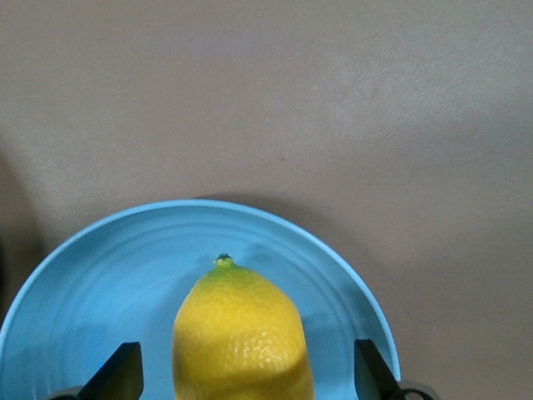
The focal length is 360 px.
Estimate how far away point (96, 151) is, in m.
0.180
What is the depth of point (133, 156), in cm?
18.1
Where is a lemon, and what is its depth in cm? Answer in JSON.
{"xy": [240, 362], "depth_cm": 12.7}
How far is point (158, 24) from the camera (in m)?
0.173
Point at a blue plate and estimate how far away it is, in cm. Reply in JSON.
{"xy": [114, 285], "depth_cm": 17.6}
